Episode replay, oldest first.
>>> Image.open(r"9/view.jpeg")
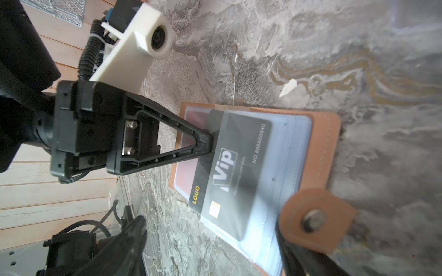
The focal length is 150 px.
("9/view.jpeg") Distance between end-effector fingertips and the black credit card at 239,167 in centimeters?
4.1 centimeters.
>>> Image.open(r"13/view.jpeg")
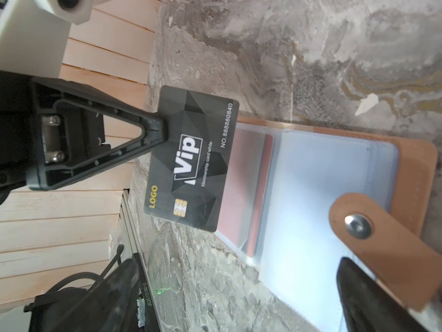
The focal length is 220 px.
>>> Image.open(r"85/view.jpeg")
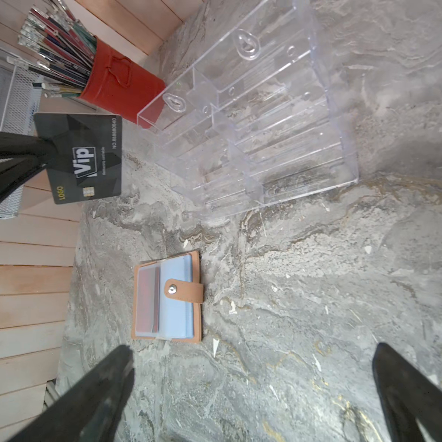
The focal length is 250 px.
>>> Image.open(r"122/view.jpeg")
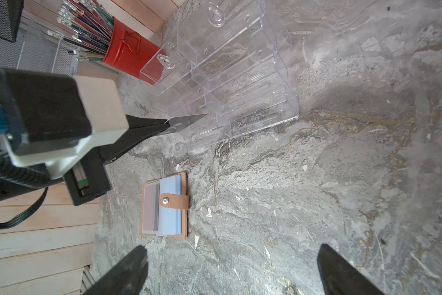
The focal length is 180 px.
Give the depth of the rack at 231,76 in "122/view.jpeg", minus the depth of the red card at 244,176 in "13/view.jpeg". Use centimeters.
11.1 centimeters.
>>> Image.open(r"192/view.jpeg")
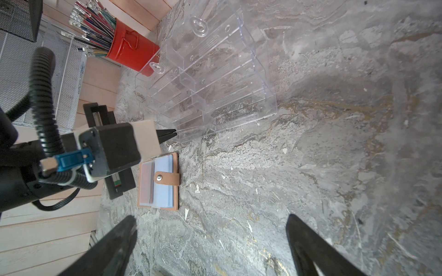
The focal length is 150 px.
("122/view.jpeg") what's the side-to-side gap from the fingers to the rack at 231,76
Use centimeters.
0.6 centimeters left.
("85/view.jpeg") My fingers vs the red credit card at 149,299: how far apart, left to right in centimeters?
15.9 centimeters left.
